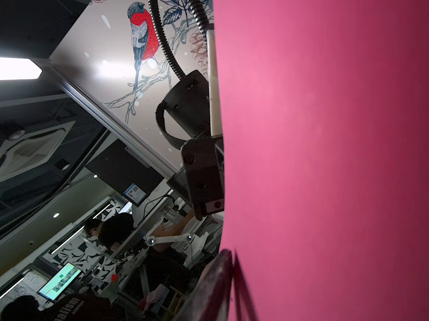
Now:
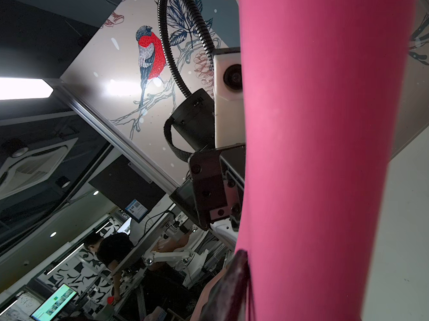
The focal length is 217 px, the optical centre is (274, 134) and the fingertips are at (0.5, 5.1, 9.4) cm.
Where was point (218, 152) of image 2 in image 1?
[213, 141]
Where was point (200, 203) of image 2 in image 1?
[194, 196]
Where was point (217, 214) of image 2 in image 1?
[213, 207]
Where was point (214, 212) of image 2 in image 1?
[211, 205]
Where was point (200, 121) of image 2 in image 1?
[195, 106]
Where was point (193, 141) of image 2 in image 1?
[188, 127]
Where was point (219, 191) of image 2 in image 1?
[215, 182]
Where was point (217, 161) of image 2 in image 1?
[212, 150]
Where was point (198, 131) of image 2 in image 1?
[193, 116]
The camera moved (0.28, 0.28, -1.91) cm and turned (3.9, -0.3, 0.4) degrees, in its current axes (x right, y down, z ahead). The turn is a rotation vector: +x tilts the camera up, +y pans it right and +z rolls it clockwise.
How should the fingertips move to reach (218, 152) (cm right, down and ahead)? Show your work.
Match in image 1: (213, 141)
Lens distortion: small
Corrected for the turn = (213, 141) rotated by (-3.9, 0.3, -0.4) degrees = (214, 156)
Parallax in x = 214 - 218 = -4 px, too small to triangulate
Depth by eye ≈ 18.6 cm
Right of the camera = (x - centre x) × depth / focal length = (218 - 274) × 18.6 / 217 = -4.8 cm
Down from the camera = (y - centre y) × depth / focal length = (152 - 134) × 18.6 / 217 = 1.5 cm
Offset = (right, down, depth) - fingertips = (-4.8, 1.5, 18.6) - (0.5, 5.1, 9.4) = (-5.3, -3.6, 9.2) cm
Between the fingers? no
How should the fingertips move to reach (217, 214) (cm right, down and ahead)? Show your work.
Match in image 1: (213, 207)
Lens distortion: small, but non-square pixels can throw off triangulation
Depth by eye ≈ 19.8 cm
Right of the camera ≈ -5.2 cm
Down from the camera ≈ 6.8 cm
Offset = (right, down, depth) - fingertips = (-5.2, 6.8, 19.8) - (0.5, 5.1, 9.4) = (-5.7, 1.7, 10.4) cm
Between the fingers? no
